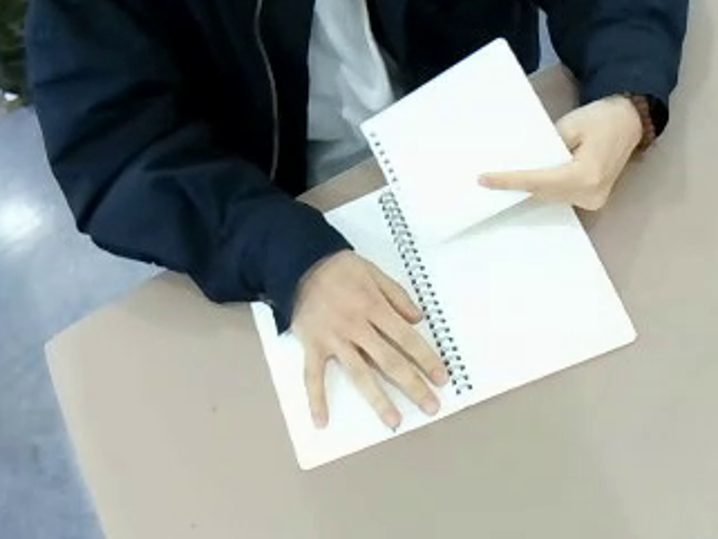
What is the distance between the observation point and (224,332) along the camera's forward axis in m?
0.674

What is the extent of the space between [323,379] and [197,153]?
0.699 feet

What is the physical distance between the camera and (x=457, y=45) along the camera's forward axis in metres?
0.767

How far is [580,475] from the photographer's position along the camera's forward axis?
1.835 feet

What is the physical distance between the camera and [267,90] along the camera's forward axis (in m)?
0.718

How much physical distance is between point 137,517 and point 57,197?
1496mm

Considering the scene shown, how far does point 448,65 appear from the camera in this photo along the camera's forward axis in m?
0.784

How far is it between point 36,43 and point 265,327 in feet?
1.002

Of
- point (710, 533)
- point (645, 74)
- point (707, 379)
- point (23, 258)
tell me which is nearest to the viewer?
point (710, 533)

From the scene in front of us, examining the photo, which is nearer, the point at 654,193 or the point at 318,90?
the point at 654,193

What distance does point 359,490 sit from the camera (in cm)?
59.1

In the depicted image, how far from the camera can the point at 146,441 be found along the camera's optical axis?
0.647m

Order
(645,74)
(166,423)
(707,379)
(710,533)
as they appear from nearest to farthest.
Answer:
1. (710,533)
2. (707,379)
3. (645,74)
4. (166,423)

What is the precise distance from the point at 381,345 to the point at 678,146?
12.29 inches

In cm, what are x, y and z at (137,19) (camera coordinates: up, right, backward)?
(20.6, -18.0, -62.4)

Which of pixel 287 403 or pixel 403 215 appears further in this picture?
pixel 403 215

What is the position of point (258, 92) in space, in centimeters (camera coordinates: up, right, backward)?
(16.1, -9.1, -72.2)

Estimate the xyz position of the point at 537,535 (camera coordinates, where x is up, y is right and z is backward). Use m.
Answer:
(-0.189, 0.128, -0.548)

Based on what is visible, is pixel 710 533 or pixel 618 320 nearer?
pixel 710 533

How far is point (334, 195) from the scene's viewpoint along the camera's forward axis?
2.319 ft

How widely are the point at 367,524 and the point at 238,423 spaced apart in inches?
5.32

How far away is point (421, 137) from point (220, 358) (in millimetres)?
244

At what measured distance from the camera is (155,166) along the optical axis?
63.1cm
